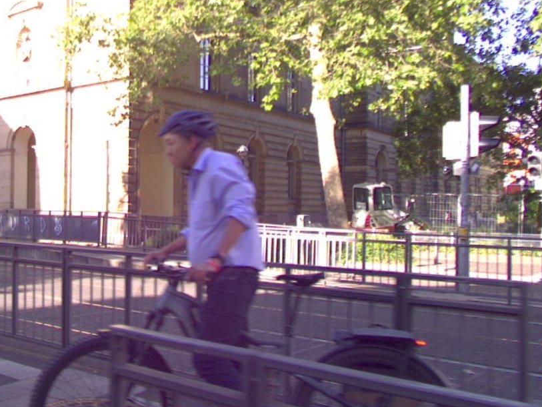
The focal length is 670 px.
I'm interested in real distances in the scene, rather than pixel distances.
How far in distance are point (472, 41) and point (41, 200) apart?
17.1 meters

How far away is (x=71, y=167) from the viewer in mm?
26494

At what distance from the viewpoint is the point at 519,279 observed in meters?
3.60

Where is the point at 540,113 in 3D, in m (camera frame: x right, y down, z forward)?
(9.65, -3.29, 27.46)

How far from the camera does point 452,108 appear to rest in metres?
30.5

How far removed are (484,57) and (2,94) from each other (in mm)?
19269

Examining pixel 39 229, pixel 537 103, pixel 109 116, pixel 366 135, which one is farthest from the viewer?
pixel 366 135

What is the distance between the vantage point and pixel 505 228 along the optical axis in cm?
5017

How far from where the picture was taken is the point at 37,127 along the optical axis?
27287 mm

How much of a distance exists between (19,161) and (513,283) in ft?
92.3

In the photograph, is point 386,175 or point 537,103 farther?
point 386,175

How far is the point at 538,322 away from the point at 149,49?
1380 cm

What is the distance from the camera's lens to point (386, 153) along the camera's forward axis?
44813 mm

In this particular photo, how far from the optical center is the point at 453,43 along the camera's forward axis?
22.0m

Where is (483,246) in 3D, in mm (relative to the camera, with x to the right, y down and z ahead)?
(8452, 1686, 30173)

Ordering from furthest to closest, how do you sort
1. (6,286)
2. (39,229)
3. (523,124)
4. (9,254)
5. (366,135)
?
(366,135), (523,124), (39,229), (9,254), (6,286)

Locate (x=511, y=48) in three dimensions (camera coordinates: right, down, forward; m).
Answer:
(7.63, -4.99, 24.07)

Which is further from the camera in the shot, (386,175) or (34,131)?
(386,175)

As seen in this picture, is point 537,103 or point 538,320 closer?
point 538,320

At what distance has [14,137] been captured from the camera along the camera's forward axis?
2823 cm

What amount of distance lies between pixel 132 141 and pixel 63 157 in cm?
362

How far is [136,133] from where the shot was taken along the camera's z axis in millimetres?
24982

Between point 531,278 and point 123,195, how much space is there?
22.3 metres
